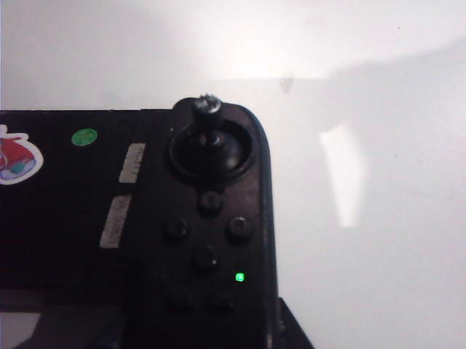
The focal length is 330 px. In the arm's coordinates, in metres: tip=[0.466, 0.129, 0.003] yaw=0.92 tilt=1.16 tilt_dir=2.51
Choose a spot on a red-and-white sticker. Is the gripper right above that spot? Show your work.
Red-and-white sticker: at (22, 159)
Spot straight below the gripper: (206, 302)
Offset right in the picture: about -0.072 m
Offset up in the picture: about 0.050 m
Picture right, in the arm's axes = (cos(yaw), sin(yaw)) = (cos(0.92), sin(0.92)) = (0.606, 0.796)
Picture up, in the arm's axes = (-sin(yaw), cos(yaw)) = (-0.796, 0.606)
Move = offset right * picture right + offset up * picture up = -0.072 * (0.606, 0.796) + 0.050 * (-0.796, 0.606) = (-0.083, -0.027) m
Goal = tip + move = (0.466, 0.129) + (-0.083, -0.027) = (0.383, 0.102) m
Length of the move = sqrt((-0.083)^2 + (-0.027)^2) = 0.087 m
Lined up (within 0.02 m)? 0.087 >= 0.02, so no
